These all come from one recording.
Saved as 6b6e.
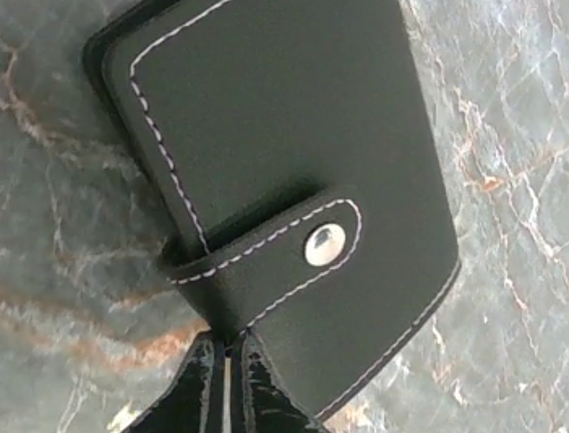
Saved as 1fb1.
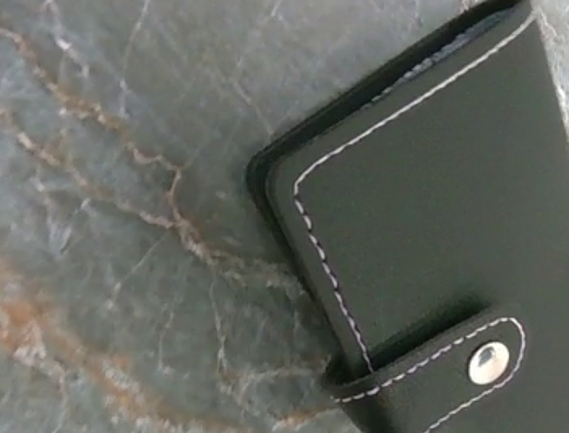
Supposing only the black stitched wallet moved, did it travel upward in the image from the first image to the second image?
no
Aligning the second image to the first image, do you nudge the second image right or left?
left
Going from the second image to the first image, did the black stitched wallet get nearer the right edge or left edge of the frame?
left edge
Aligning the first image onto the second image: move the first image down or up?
down
